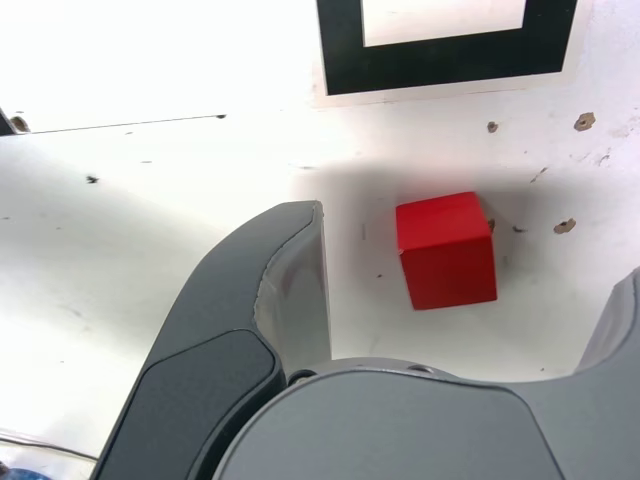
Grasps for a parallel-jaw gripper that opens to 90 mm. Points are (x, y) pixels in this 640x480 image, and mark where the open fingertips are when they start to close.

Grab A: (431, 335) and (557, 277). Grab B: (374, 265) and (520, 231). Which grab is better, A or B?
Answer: B

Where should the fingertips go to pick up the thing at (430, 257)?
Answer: [[381, 249], [505, 227]]

